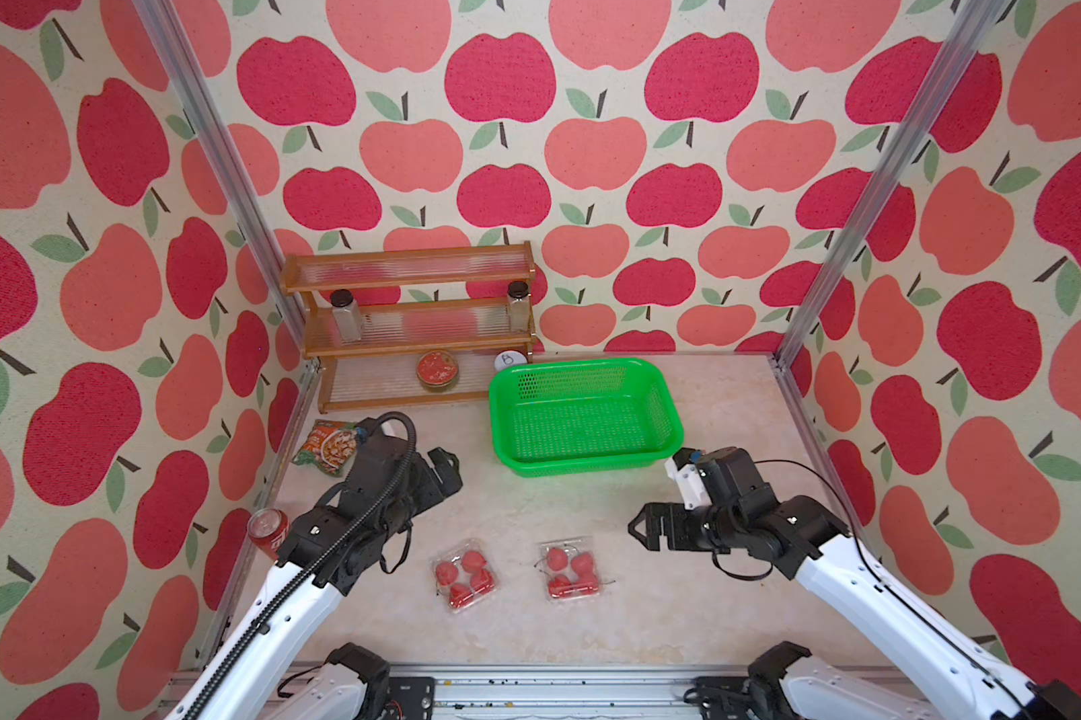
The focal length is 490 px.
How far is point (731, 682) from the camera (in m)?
0.77
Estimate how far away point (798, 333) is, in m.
1.18
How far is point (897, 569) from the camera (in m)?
0.90
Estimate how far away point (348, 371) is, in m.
1.20
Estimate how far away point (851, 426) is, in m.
1.01
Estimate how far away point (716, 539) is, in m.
0.64
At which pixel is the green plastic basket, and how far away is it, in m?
(549, 419), 1.110 m
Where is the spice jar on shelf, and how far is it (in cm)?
(518, 309), 101.8 cm
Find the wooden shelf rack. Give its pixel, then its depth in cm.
(391, 328), 116.8 cm
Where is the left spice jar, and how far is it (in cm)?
(346, 314), 98.9 cm
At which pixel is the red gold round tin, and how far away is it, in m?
(437, 369), 1.148 m
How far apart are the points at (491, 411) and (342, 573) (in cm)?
56.1
